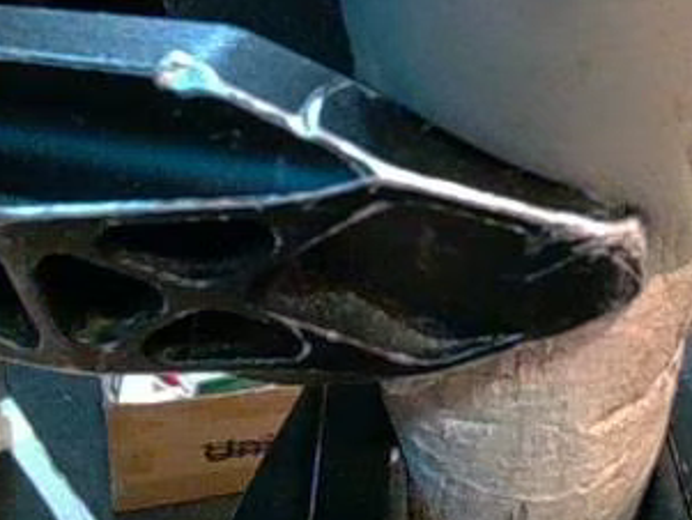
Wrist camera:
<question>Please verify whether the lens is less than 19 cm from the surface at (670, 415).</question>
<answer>Yes</answer>
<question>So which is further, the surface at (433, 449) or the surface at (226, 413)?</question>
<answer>I'd go with the surface at (226, 413).</answer>
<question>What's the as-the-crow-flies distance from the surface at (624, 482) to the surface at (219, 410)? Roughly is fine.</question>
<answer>Around 99 cm, point to point.</answer>
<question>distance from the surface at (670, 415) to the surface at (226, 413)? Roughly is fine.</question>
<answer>Best guess: 99 cm.</answer>
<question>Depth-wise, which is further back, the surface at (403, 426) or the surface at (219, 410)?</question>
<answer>The farther one is the surface at (219, 410).</answer>
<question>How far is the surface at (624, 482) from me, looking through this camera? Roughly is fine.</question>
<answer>Roughly 7 cm from the viewpoint.</answer>
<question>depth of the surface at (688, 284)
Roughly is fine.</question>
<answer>Around 7 cm.</answer>
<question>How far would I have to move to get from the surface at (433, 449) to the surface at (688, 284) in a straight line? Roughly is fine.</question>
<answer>Close to 2 cm.</answer>
